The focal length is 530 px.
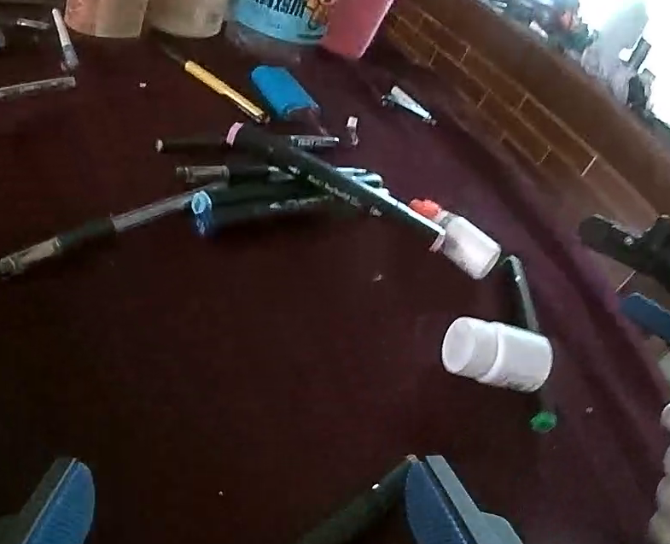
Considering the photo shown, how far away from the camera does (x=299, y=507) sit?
0.186 metres

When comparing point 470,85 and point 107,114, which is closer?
point 107,114

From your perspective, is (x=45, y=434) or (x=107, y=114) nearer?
(x=45, y=434)

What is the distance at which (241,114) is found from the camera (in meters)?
0.377

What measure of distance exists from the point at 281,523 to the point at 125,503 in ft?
0.191

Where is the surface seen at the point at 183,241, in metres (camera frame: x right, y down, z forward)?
(-0.077, -0.016, 0.261)

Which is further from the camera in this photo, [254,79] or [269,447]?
[254,79]

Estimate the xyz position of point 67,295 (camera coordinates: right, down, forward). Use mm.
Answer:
(-115, 9, 207)

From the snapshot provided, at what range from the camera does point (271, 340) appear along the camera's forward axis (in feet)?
0.785

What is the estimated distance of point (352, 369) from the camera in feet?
0.813

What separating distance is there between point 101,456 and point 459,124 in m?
0.470

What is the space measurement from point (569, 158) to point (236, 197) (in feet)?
2.903

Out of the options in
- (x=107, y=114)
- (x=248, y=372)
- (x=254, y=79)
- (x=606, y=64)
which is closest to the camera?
(x=248, y=372)

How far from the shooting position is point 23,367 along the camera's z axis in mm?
175

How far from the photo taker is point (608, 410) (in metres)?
0.321

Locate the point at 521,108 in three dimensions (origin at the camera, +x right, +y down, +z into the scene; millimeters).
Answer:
(400, -345, 1028)

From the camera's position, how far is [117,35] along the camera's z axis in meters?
0.389

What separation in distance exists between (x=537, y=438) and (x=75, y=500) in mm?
251

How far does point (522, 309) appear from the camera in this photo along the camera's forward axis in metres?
0.335

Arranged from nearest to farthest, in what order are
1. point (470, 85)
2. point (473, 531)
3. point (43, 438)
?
point (473, 531), point (43, 438), point (470, 85)

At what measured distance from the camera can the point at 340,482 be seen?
202mm

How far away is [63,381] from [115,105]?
0.219 meters

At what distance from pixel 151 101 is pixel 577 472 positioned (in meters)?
0.365
